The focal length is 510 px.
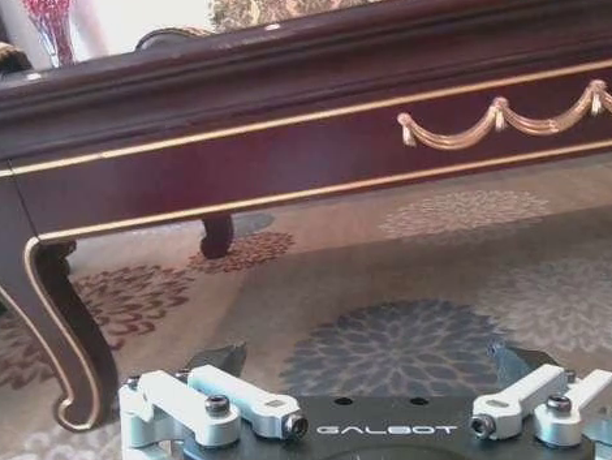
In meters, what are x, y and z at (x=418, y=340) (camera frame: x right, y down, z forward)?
(0.190, 0.187, 0.846)

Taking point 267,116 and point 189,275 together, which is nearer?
point 267,116

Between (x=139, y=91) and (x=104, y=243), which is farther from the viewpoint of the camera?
(x=104, y=243)

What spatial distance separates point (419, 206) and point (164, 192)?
101.2cm

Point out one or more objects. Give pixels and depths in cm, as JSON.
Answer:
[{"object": "curved leg", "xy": [63, 322], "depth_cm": 76.1}]

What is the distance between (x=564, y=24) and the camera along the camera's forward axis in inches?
20.98

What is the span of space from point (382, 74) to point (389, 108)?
0.040 m

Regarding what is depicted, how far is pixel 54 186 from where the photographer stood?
0.679 meters

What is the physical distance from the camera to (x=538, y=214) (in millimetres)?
1267

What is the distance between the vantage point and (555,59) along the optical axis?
0.552m

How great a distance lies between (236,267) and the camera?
4.461ft

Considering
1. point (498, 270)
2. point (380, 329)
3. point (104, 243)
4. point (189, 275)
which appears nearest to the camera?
point (380, 329)

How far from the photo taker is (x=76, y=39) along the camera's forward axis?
108.94 inches

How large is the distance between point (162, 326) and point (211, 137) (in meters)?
0.617

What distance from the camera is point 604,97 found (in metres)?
0.562

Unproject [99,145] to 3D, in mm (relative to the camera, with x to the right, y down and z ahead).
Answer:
(-255, -105, 650)

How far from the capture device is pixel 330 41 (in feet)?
1.809

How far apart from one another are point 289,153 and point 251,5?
1923 mm
